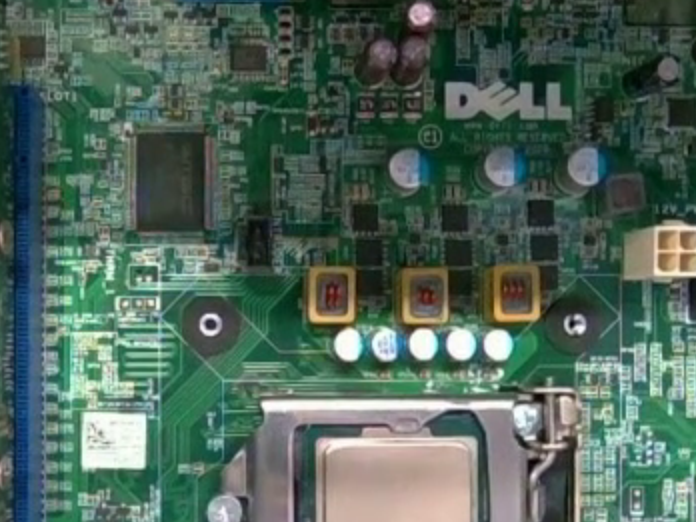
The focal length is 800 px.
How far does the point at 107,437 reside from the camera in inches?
6.09

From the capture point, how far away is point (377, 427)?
0.158 meters

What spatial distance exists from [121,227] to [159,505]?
57 mm

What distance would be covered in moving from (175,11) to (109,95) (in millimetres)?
22

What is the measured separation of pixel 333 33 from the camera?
0.169 metres

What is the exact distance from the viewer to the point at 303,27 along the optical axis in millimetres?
168

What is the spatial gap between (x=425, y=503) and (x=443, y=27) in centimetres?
9.8

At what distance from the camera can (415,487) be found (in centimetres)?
15.7

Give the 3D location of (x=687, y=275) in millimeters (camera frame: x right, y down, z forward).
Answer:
(65, 3, 160)

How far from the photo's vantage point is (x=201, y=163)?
162 millimetres

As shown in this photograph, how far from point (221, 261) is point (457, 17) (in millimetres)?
71

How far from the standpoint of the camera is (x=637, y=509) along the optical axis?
16.8cm

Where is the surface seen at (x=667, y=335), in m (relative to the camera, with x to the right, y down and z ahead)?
(0.066, 0.016, 0.172)

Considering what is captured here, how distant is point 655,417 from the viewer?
170 millimetres

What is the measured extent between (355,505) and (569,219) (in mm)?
74

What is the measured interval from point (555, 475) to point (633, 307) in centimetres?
3.8

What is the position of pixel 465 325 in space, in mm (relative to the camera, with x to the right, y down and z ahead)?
(23, 13, 164)

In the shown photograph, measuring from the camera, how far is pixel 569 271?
0.170m
